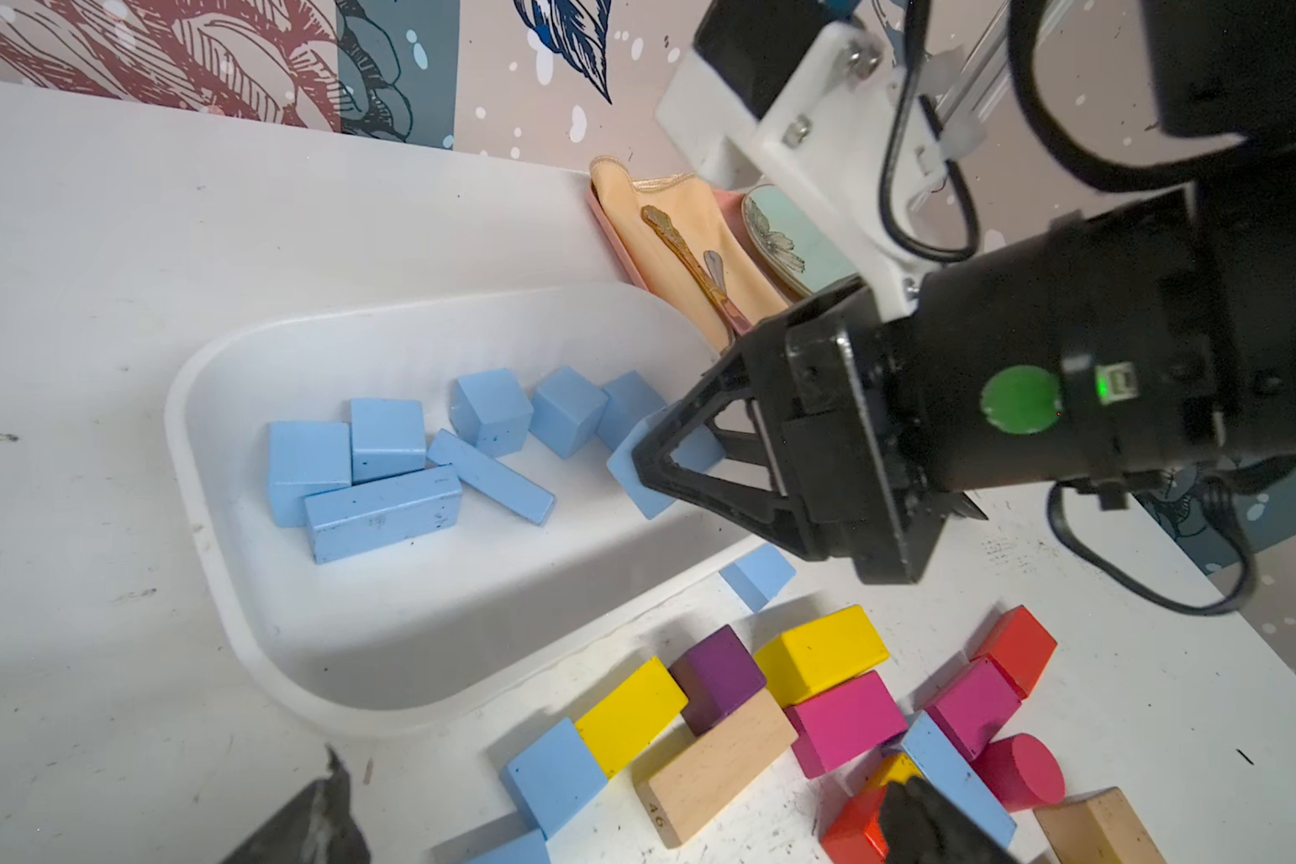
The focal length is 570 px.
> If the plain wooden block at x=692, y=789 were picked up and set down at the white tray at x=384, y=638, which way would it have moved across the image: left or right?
Left.
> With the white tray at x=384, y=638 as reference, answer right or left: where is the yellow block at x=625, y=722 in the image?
Right.
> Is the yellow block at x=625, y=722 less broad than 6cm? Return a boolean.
True
